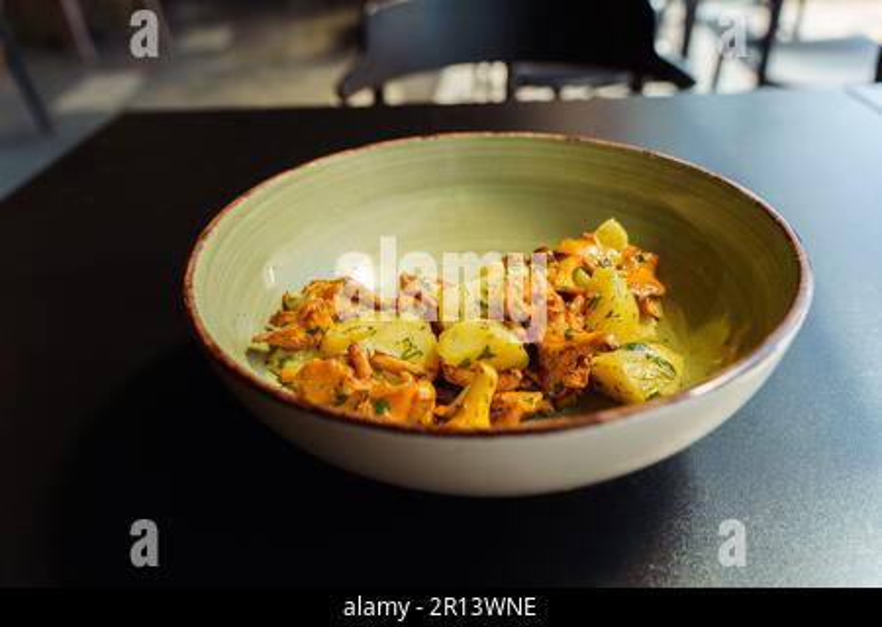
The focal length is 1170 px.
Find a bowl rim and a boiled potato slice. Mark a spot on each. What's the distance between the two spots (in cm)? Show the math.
Bowl rim: at (530, 426), depth ≈ 37.9 cm
Boiled potato slice: at (385, 339), depth ≈ 48.7 cm
Gap in the image plane ≈ 5.8 cm
Depth gap = 48.7 − 37.9 = 10.8 cm
Distance = √(gap in the image plane² + depth gap²) = √(5.8² + 10.8²) = 12.3 cm
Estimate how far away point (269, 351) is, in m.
0.50
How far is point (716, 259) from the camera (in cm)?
52.2
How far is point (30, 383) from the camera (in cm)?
51.8
